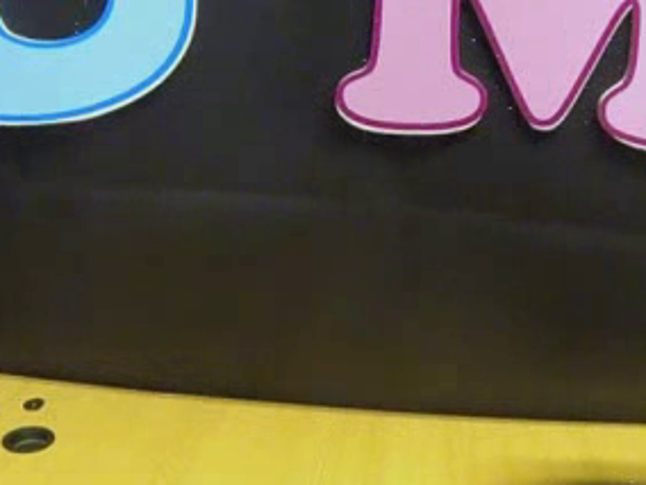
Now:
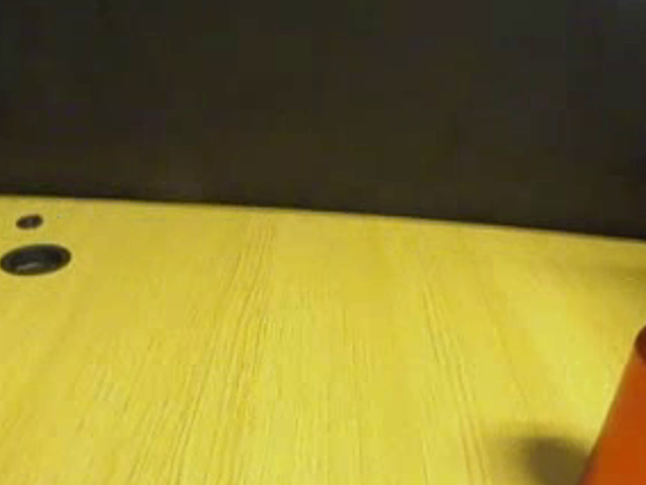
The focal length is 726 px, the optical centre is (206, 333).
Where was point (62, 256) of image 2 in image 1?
[49, 437]
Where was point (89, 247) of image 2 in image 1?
[72, 430]
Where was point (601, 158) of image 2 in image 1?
[486, 354]
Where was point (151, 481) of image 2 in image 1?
out of view
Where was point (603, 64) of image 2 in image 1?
[475, 278]
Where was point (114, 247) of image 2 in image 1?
[92, 431]
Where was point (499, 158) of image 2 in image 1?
[393, 358]
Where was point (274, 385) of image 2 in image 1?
out of view
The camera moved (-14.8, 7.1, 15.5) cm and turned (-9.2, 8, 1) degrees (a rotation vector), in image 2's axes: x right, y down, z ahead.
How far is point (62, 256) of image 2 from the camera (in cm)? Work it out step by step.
Same point in image 1: (49, 437)
Lens distortion: too large to triangulate
Depth by eye ≈ 52.8 cm
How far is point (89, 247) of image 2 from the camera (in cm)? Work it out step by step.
Same point in image 1: (72, 430)
Lens distortion: too large to triangulate
Depth by eye ≈ 54.6 cm
